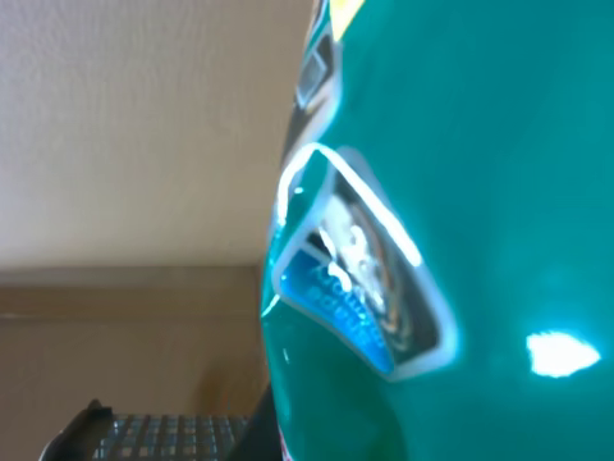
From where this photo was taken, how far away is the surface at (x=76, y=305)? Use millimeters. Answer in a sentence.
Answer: The estimated depth of the surface at (x=76, y=305) from the camera is 849 mm.
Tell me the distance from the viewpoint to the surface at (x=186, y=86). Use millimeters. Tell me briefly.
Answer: The depth at the surface at (x=186, y=86) is 308 mm.
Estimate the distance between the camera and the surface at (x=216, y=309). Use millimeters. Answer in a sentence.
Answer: The distance from the camera to the surface at (x=216, y=309) is 899 mm.
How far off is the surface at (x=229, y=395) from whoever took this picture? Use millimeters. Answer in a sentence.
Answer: The surface at (x=229, y=395) has a depth from the camera of 858 mm.
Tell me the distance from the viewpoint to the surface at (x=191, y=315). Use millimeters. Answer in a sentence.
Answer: Measured from the camera, the surface at (x=191, y=315) is 888 mm away.
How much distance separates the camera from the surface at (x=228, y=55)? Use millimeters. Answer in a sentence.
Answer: Along the camera's viewing axis, the surface at (x=228, y=55) is 280 mm out.
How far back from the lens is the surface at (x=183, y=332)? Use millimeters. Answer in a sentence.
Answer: Looking through the camera, the surface at (x=183, y=332) is about 877 mm away.
